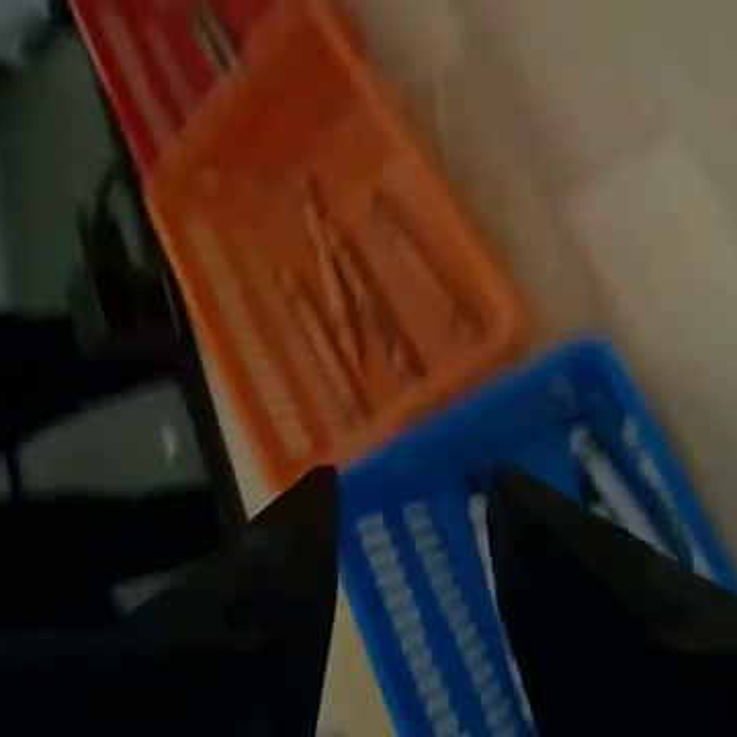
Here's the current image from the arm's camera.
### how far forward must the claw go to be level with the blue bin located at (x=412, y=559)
110 millimeters

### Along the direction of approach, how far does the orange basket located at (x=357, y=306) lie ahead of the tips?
181 millimeters

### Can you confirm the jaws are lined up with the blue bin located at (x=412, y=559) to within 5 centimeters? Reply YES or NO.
NO

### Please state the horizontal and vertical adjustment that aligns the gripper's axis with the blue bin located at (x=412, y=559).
11 millimeters right and 95 millimeters down

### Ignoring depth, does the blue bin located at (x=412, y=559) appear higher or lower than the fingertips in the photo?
lower

